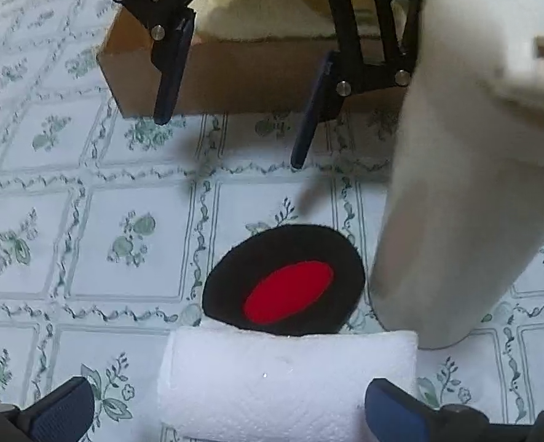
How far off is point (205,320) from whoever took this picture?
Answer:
9.0 in.
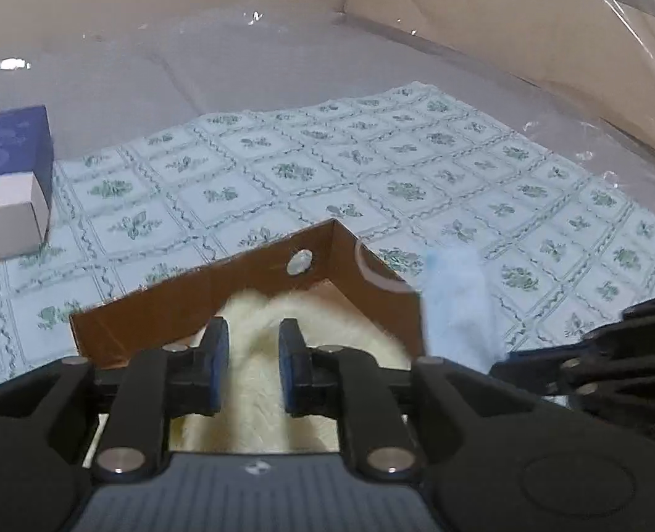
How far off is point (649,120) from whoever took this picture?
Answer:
32.3 in.
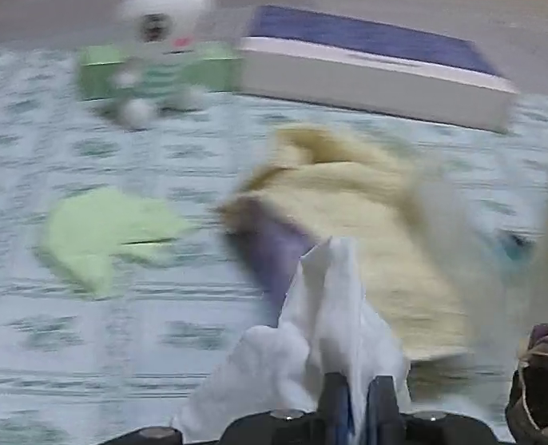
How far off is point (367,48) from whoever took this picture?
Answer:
29.8 in.
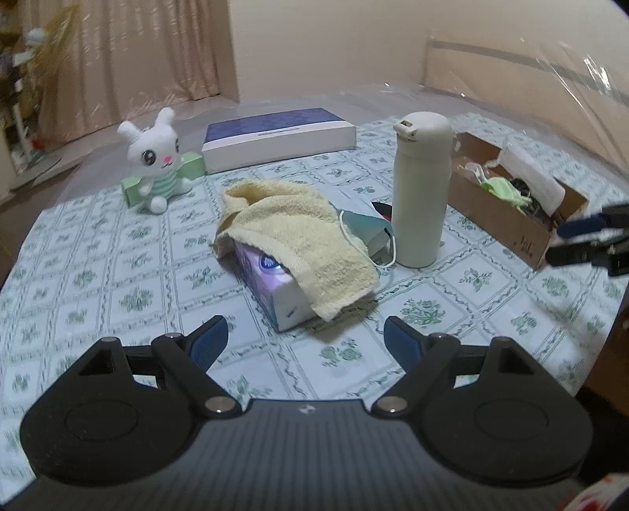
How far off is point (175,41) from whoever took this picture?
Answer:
57.2 in.
